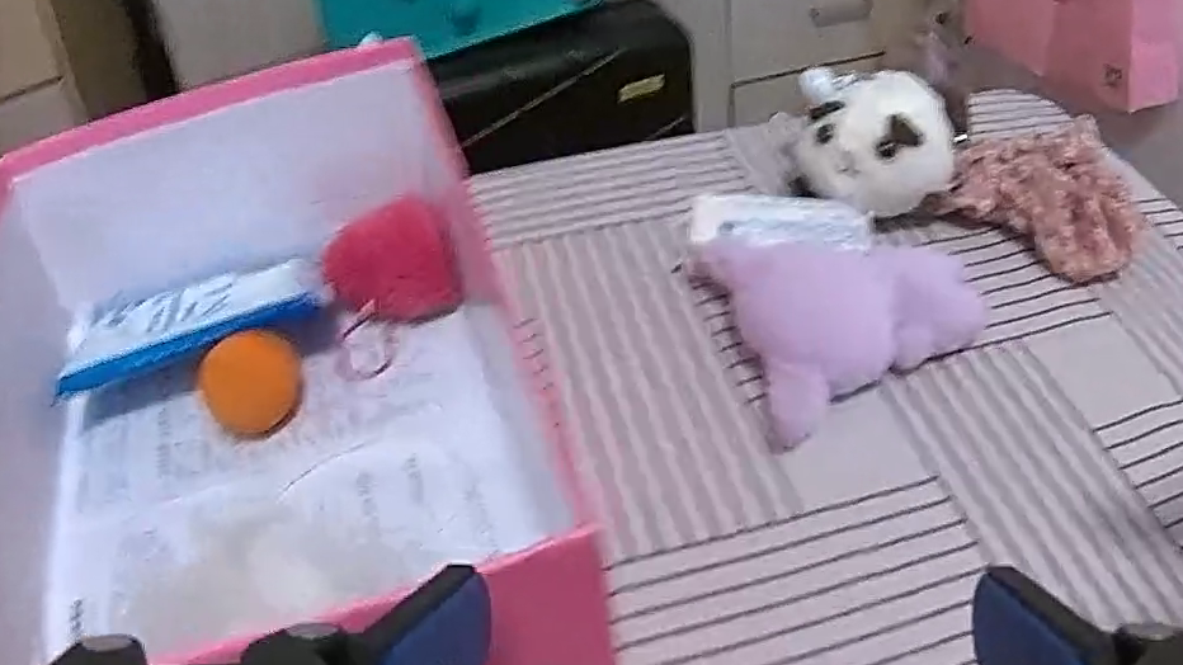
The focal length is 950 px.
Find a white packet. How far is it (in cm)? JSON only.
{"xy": [781, 226], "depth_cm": 42.8}
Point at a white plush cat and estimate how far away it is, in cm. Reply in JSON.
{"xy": [876, 150], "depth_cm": 42.2}
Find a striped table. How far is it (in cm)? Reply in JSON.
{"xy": [844, 594], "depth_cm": 30.9}
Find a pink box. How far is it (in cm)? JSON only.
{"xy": [540, 569], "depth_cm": 19.0}
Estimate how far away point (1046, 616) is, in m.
0.12
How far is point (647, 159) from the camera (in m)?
0.51
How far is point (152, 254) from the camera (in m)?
0.39
